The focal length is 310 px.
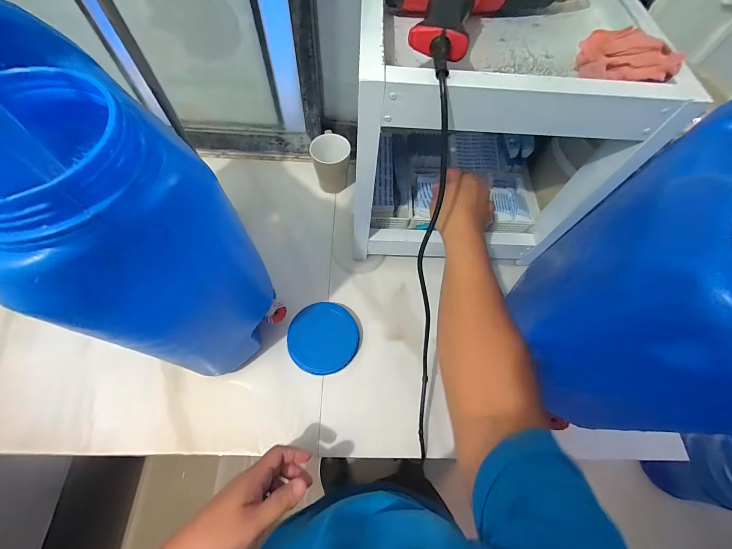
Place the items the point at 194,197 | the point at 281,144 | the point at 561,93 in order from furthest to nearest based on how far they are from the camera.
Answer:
the point at 281,144
the point at 561,93
the point at 194,197

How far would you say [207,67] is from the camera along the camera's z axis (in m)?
0.572

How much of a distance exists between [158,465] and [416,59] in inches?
61.66

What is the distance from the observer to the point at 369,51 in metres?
0.317

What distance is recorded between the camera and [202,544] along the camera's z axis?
305 millimetres

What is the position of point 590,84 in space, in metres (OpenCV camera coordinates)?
(0.228, -0.193, 0.314)

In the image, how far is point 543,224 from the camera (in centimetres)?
54.1

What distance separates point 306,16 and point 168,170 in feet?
1.419

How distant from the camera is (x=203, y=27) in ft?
1.696

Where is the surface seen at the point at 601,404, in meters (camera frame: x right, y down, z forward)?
(0.264, 0.145, 0.347)

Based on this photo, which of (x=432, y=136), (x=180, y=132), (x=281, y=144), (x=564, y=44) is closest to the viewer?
(x=564, y=44)

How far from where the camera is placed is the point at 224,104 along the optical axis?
63.2cm

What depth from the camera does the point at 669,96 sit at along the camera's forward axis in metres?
0.310

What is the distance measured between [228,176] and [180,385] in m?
0.417

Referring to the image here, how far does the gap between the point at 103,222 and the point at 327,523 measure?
374mm

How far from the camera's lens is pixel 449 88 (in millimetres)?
305

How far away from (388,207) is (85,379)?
1.915 feet

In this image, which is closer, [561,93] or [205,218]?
[205,218]

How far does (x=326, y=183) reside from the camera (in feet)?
2.191

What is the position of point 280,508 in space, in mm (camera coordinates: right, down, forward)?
(-91, 249, 331)

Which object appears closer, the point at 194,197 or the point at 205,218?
the point at 194,197

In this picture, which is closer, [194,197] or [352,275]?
[194,197]

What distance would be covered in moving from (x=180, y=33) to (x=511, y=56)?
1.730 feet
